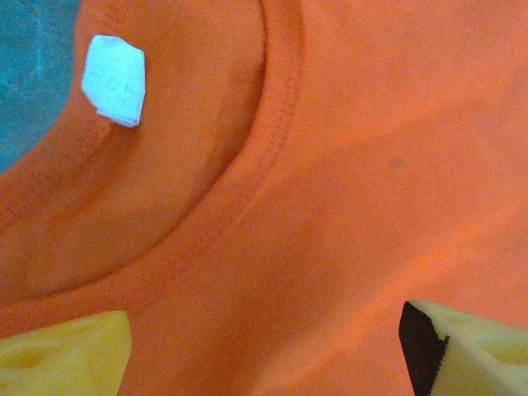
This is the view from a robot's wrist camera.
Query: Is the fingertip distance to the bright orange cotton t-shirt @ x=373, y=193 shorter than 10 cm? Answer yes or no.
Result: yes
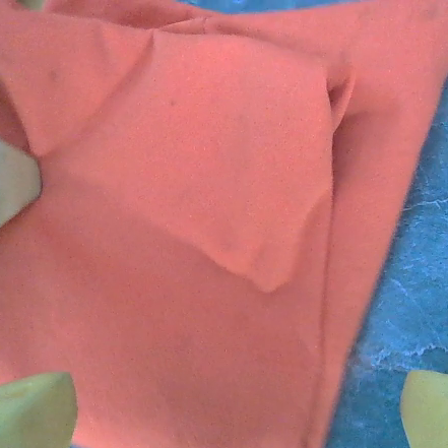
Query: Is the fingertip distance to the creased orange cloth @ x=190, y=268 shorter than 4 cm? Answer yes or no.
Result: no
